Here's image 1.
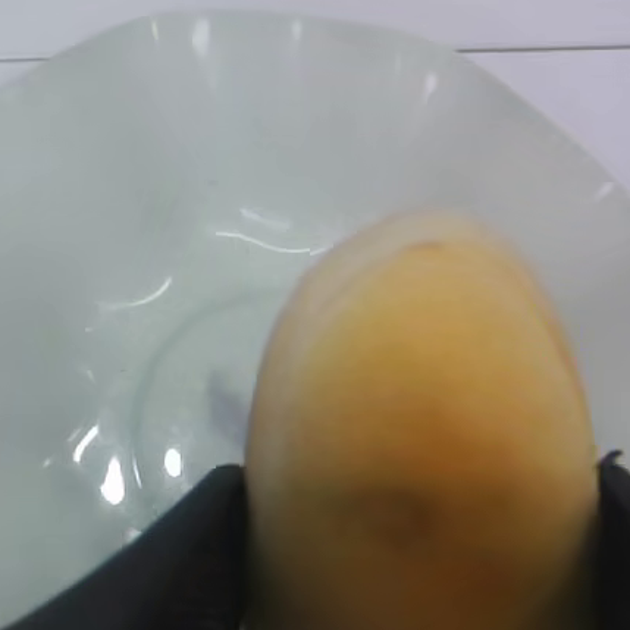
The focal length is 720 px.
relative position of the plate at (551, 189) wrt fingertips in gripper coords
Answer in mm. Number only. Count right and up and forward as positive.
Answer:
+40, +35, +109
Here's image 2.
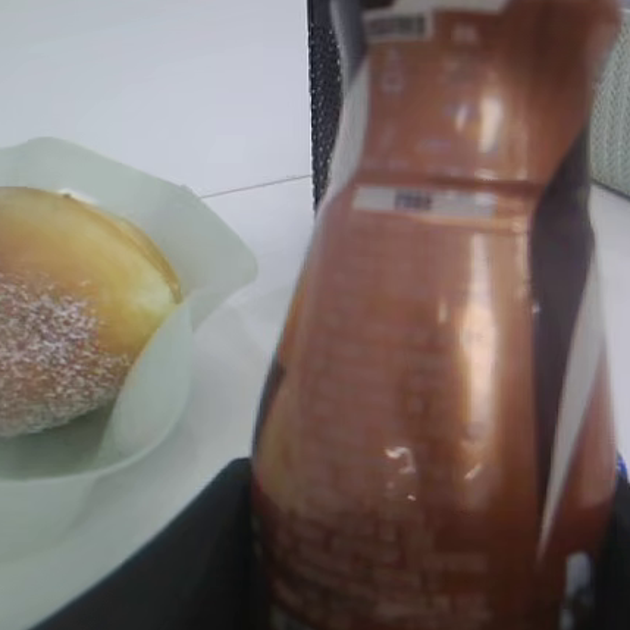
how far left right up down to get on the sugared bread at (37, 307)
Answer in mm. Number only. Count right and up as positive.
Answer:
-88, +16
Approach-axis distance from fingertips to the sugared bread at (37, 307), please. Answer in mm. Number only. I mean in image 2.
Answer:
59
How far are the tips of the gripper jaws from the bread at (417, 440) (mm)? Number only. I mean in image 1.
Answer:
27
